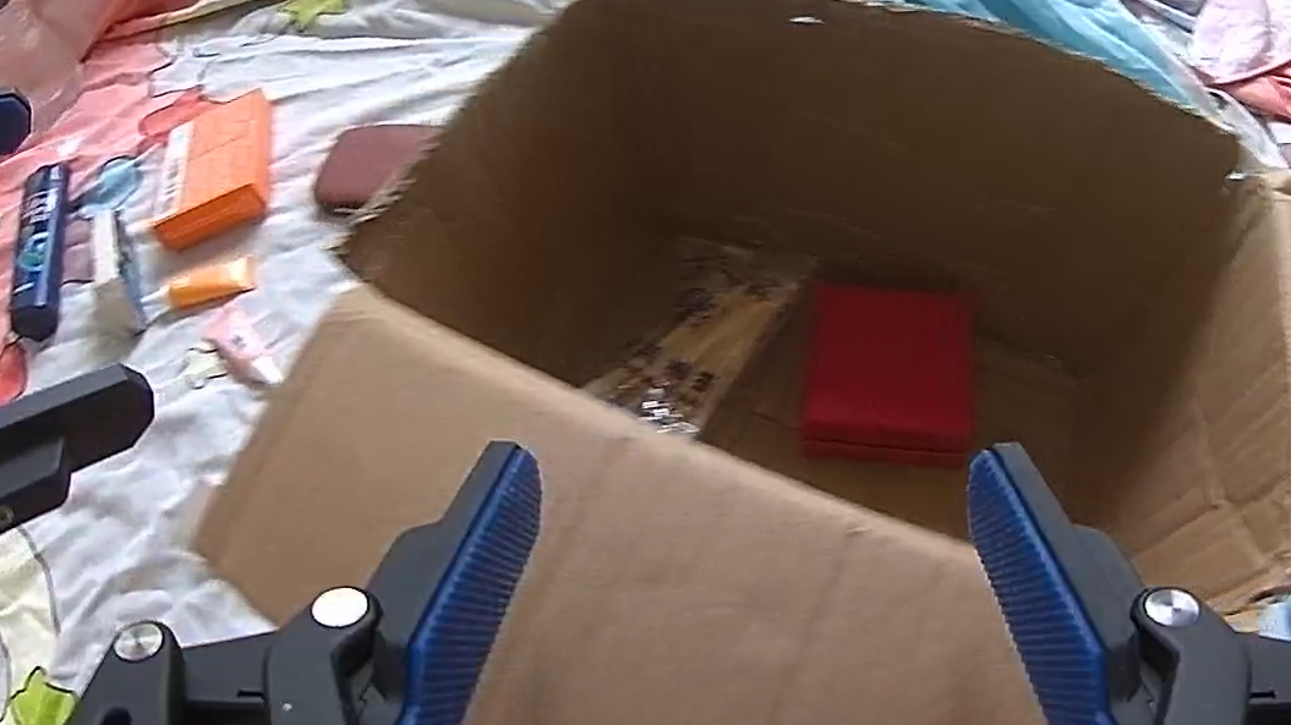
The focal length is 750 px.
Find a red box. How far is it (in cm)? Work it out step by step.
Position in the image: (889, 371)
Edges: (883, 460), (897, 289)
Apparent size = √((897 − 883)² + (460 − 289)²) = 172 px
Physical size ≈ 7.2 cm
Distance = focal length × physical size / apparent size = 750 × 7.2 / 172 = 31.4 cm
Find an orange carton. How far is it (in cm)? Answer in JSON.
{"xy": [215, 155], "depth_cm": 36.3}
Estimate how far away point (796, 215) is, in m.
0.330
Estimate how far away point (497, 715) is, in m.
0.116
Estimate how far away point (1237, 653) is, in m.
0.063
